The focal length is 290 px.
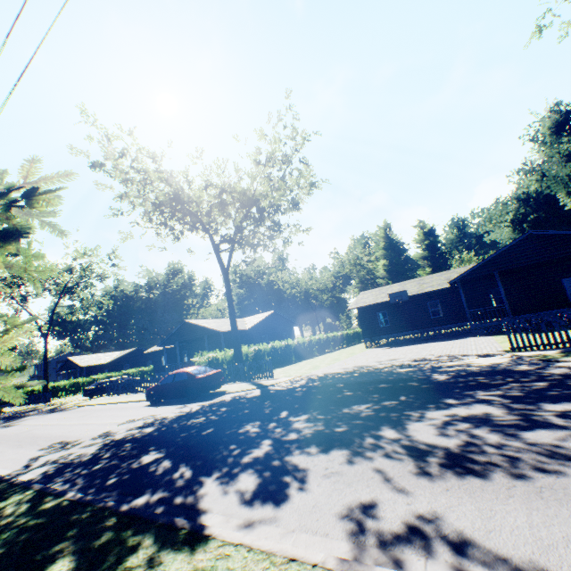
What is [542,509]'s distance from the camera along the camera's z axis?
9.35 feet

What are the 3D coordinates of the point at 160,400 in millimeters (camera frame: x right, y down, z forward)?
(-7114, 6507, 16203)

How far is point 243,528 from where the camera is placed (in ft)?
11.2

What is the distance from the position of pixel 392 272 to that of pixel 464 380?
55737mm

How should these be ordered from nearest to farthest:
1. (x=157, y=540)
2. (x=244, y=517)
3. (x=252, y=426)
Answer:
(x=157, y=540)
(x=244, y=517)
(x=252, y=426)

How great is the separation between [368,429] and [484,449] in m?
2.16

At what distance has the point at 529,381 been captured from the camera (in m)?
7.32

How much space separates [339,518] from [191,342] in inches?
1540

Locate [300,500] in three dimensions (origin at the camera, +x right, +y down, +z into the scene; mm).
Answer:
(195, 2857, 3785)

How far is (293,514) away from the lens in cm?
352

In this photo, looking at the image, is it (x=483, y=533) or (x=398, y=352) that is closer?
(x=483, y=533)

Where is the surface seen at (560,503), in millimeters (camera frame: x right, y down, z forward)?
(2783, 2206, 2887)

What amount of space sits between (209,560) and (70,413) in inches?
875

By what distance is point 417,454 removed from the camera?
14.7 feet

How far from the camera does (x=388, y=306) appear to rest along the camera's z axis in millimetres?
29938

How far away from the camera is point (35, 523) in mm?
4242

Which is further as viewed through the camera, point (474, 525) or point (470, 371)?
point (470, 371)

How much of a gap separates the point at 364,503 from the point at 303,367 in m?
19.4

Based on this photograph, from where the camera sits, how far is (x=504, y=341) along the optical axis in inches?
642

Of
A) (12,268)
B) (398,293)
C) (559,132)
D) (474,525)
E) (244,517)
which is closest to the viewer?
(12,268)

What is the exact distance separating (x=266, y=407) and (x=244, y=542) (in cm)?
707

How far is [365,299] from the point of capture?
32.3 m
